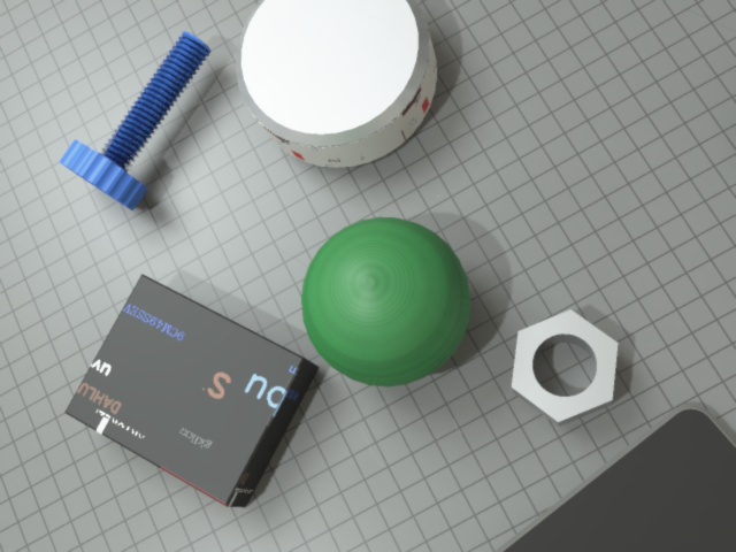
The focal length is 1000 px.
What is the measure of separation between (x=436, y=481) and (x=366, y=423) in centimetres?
3.8

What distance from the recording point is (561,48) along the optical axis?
0.440 m

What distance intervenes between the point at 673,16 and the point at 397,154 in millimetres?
134

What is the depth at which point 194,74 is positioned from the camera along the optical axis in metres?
0.455

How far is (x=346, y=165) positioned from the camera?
0.438 meters

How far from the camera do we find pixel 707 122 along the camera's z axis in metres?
0.419

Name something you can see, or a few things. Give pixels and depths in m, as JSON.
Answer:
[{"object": "can", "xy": [337, 76], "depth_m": 0.418}, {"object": "nut", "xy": [572, 335], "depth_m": 0.390}, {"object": "bolt", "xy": [138, 125], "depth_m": 0.445}, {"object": "box", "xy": [192, 392], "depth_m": 0.407}]

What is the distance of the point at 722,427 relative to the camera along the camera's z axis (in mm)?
383

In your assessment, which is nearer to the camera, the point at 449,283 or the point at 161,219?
the point at 449,283

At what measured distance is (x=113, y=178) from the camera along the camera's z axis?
430 millimetres

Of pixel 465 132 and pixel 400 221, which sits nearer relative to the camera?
pixel 400 221

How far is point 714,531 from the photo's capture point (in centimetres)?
37.4

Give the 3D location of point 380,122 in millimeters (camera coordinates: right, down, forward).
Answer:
(5, -64, 412)

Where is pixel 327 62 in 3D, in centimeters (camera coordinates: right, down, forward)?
(-1.7, -9.0, 42.1)

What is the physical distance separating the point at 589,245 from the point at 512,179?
4.4cm

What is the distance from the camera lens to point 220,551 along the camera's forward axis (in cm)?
41.6

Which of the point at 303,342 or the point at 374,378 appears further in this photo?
the point at 303,342

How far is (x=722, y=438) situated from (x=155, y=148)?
0.913ft
